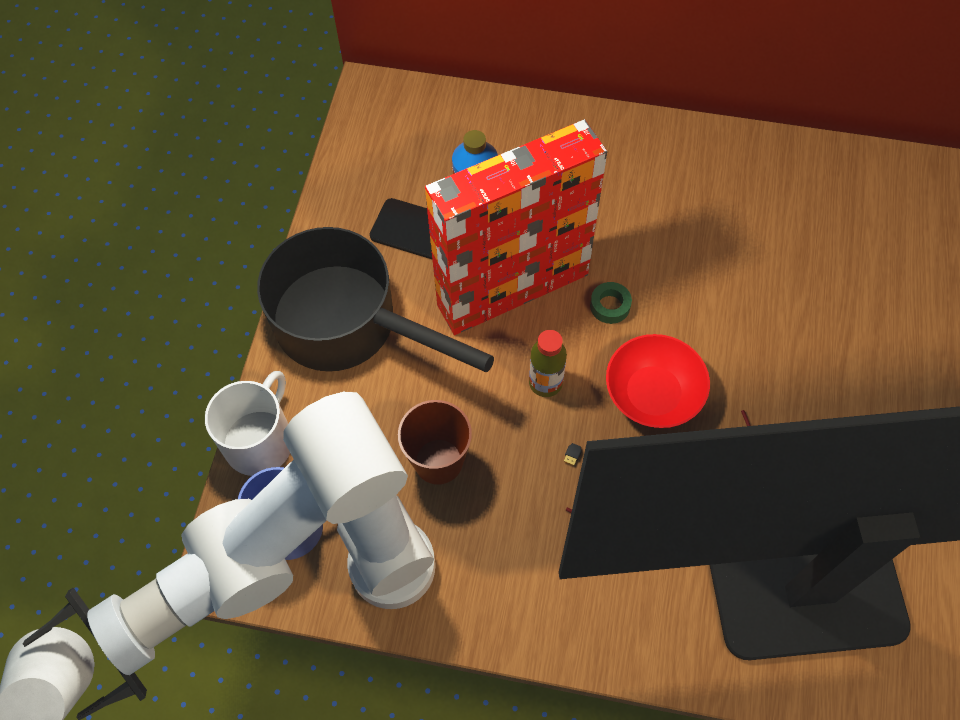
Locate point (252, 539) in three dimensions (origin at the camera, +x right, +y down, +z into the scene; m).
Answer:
(-0.209, 0.165, 0.934)

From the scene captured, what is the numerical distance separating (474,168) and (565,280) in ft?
0.951

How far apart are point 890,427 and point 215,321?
189.9 cm

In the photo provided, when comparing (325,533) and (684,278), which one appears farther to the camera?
(684,278)

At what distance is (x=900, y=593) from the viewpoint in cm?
121.3

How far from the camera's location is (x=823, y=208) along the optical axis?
57.85 inches

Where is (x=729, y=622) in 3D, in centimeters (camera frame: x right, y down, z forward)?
(29.4, 30.9, 120.1)

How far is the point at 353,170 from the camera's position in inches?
59.47

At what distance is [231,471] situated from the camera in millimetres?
1303

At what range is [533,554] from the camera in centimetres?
125.0

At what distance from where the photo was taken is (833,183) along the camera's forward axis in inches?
58.60

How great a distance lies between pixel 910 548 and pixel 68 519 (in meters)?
1.712

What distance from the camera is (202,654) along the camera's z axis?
207.2 centimetres

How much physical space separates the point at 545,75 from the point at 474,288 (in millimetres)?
453

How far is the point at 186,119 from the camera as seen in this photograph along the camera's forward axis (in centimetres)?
268.3

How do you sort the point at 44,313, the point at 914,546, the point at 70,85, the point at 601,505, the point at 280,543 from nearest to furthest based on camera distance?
the point at 601,505 < the point at 280,543 < the point at 914,546 < the point at 44,313 < the point at 70,85

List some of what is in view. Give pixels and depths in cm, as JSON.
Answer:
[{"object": "cup", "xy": [45, 676], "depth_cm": 90.9}, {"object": "plug", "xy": [572, 454], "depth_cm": 129.9}]

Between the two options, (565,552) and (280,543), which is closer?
(280,543)
